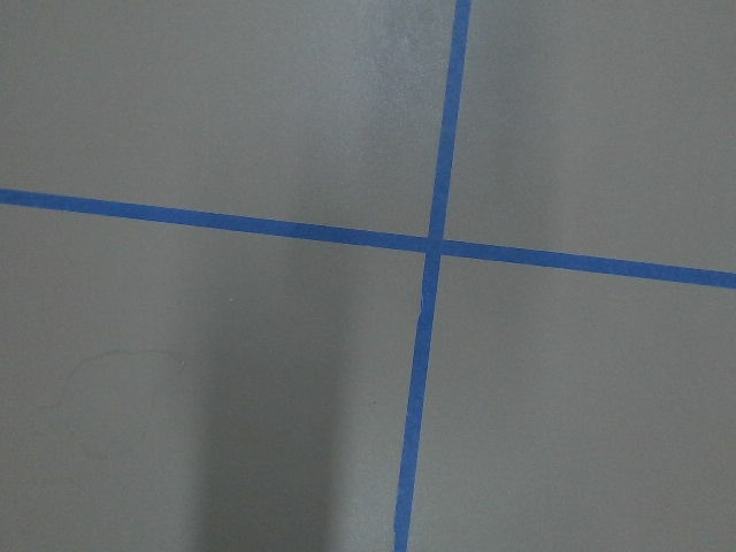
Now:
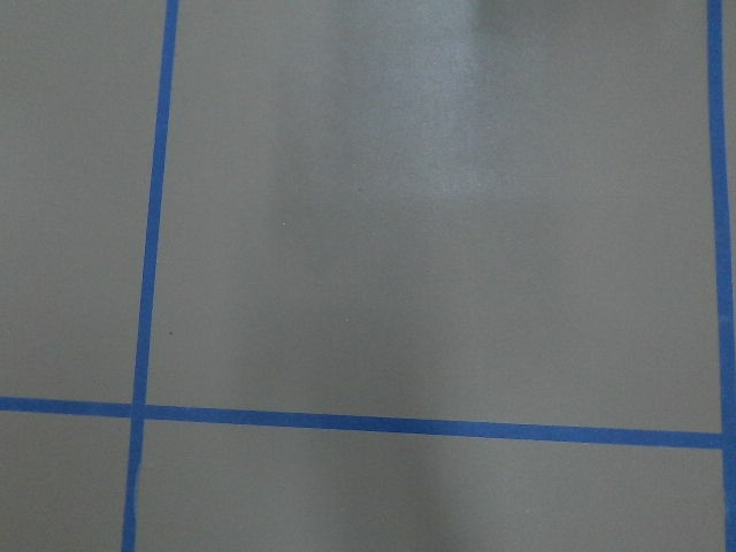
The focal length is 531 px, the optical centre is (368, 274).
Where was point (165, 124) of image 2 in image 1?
out of view
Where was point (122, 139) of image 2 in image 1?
out of view
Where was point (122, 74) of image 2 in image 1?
out of view
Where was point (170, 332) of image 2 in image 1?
out of view
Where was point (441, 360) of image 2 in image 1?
[170, 150]
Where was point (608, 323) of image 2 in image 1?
[339, 127]
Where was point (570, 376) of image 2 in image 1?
[295, 176]
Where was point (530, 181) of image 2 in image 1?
out of view
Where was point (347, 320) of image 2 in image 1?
[81, 104]
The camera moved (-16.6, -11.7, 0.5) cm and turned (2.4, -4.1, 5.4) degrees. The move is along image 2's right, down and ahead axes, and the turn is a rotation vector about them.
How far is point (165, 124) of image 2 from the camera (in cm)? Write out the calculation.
In image 1: out of view, so can't triangulate
Depth by eye ≈ 40.8 cm
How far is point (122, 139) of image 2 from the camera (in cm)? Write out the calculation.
In image 1: out of view, so can't triangulate
Depth by eye ≈ 41.0 cm
